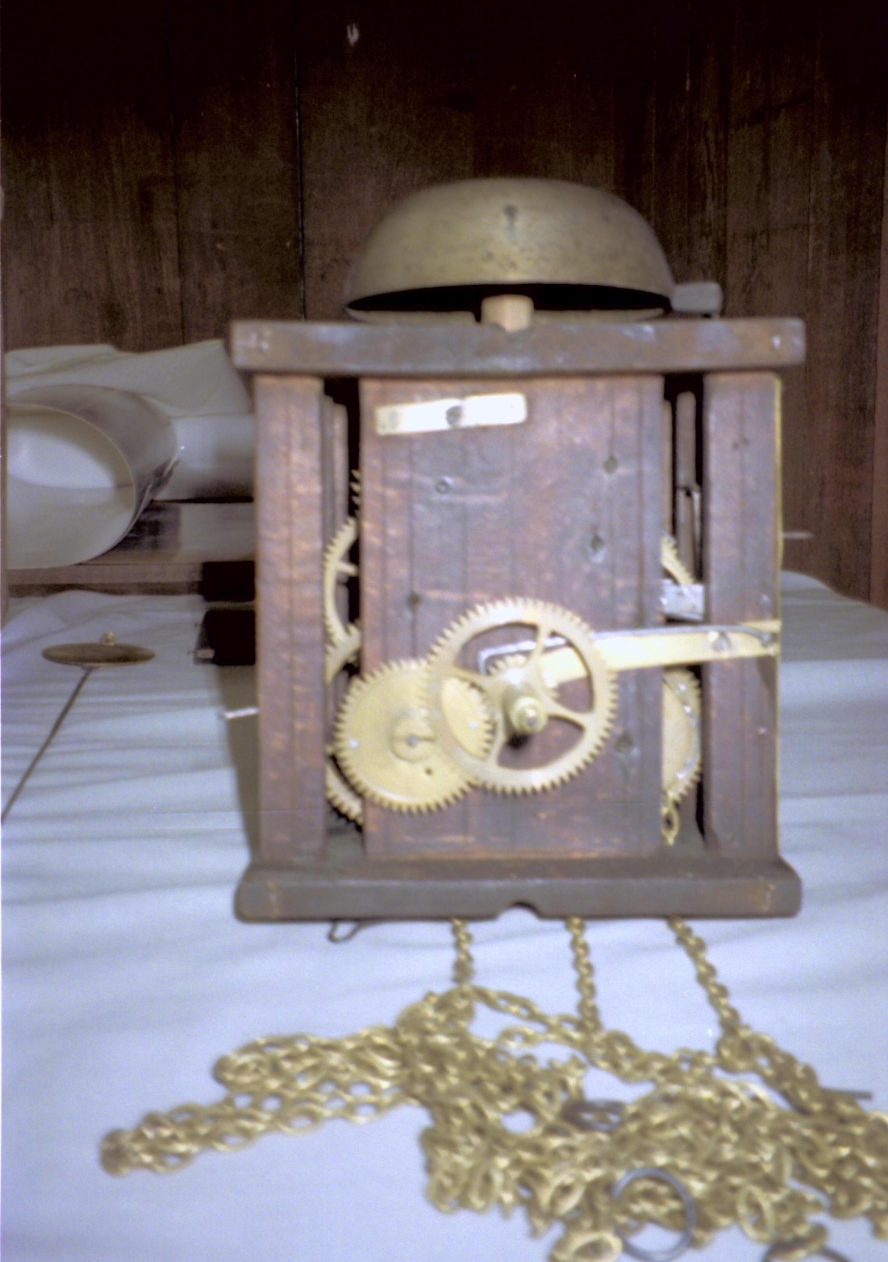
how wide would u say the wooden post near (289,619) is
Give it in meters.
0.018
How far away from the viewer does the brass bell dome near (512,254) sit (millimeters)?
585
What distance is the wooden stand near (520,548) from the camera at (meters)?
0.565
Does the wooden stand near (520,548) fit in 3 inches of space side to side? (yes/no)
no
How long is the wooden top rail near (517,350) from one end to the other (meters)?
0.160
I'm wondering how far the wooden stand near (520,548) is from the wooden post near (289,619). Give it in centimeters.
7.0
